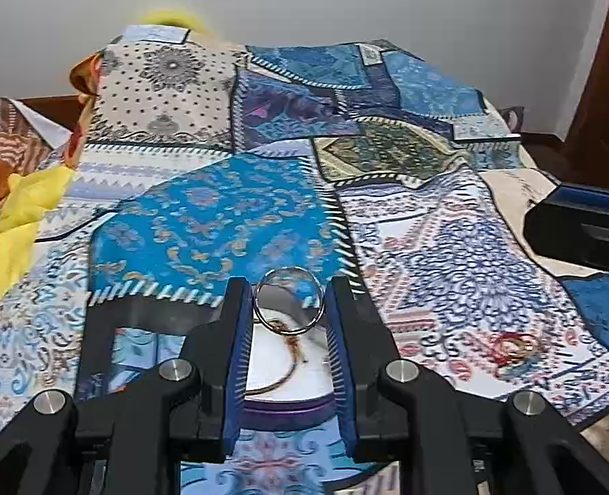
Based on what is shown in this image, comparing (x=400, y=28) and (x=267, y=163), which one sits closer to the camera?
(x=267, y=163)

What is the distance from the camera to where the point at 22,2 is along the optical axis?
1.038 m

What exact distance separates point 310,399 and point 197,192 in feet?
0.775

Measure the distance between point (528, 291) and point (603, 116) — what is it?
6.796ft

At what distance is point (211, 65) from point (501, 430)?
2.234ft

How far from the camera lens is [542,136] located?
2.087 m

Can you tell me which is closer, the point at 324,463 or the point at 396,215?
the point at 324,463

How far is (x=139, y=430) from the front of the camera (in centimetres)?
6.5

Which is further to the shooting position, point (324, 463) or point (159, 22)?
point (159, 22)

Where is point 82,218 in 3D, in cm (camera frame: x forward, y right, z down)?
(40.2, -23.6, -2.5)

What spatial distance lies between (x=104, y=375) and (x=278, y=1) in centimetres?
144.2

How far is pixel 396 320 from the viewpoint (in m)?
0.305

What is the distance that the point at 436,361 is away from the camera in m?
0.249

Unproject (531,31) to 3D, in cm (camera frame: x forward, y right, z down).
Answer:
(160.6, 111.3, -99.2)

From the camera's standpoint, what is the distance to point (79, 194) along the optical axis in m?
0.483

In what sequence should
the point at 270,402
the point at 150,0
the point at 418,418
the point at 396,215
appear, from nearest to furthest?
the point at 418,418
the point at 270,402
the point at 396,215
the point at 150,0

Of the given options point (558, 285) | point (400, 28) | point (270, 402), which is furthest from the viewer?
point (400, 28)

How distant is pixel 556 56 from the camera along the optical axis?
5.678ft

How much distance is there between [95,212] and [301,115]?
1.405 feet

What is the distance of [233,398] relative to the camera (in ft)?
0.270

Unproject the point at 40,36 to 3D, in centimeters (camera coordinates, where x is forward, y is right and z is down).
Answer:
(114.9, -96.1, -72.7)

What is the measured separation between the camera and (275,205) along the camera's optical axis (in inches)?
15.82

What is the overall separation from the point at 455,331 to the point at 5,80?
169.5 centimetres
